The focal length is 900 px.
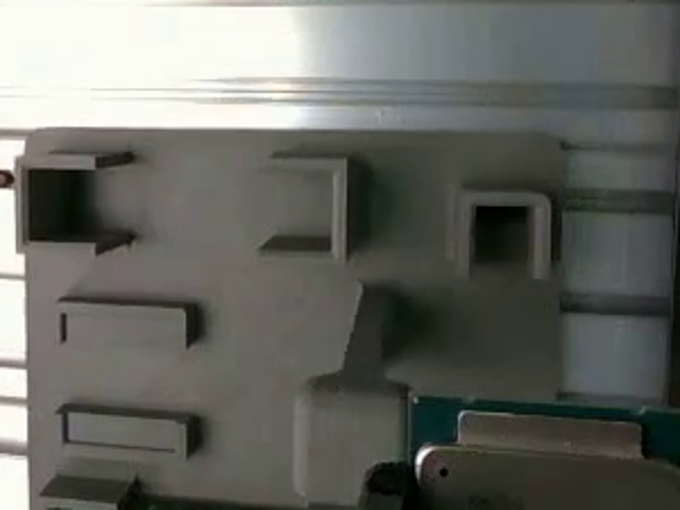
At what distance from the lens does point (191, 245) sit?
366 mm

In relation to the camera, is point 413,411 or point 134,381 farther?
point 134,381

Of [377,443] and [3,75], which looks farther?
[3,75]

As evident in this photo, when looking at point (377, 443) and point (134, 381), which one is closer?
point (377, 443)

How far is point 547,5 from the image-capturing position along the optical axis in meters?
0.34

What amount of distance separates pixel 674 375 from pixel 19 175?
0.825 feet

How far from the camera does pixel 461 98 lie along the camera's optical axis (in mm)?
353

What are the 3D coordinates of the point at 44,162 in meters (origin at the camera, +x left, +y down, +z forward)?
(0.112, -0.035, 0.328)

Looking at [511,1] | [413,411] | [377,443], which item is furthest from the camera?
[511,1]

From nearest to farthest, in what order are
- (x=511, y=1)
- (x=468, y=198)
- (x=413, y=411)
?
(x=413, y=411)
(x=468, y=198)
(x=511, y=1)

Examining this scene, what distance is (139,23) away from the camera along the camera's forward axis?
35.9 centimetres

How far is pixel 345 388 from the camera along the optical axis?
0.23 metres

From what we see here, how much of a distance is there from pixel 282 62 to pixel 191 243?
0.271ft

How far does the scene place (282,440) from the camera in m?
0.38

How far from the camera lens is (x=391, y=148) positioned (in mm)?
355

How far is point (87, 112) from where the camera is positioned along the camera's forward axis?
0.37 meters

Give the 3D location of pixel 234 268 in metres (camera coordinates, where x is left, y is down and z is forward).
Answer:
(0.043, 0.005, 0.365)

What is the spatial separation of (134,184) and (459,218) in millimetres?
135

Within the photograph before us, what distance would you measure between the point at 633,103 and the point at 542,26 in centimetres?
4.4

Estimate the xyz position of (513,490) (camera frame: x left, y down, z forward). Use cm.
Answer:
(-2.9, 4.0, 16.4)

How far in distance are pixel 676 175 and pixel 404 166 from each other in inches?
3.95

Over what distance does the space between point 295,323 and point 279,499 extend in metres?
0.07

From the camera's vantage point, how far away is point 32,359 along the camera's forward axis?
0.38m
